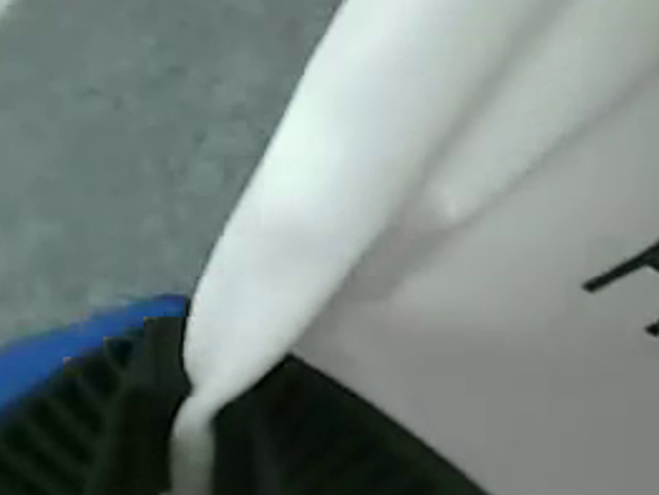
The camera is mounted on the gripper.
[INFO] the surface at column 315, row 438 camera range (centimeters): 11.3
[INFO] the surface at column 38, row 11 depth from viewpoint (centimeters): 51.3
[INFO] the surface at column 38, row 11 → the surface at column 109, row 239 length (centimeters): 13.4
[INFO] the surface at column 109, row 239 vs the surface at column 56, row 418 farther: surface at column 109, row 239
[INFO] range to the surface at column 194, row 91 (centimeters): 45.5
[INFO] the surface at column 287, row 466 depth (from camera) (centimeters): 11.1
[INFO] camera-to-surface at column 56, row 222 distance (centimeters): 46.3
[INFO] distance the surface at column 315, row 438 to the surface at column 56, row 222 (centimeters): 36.9
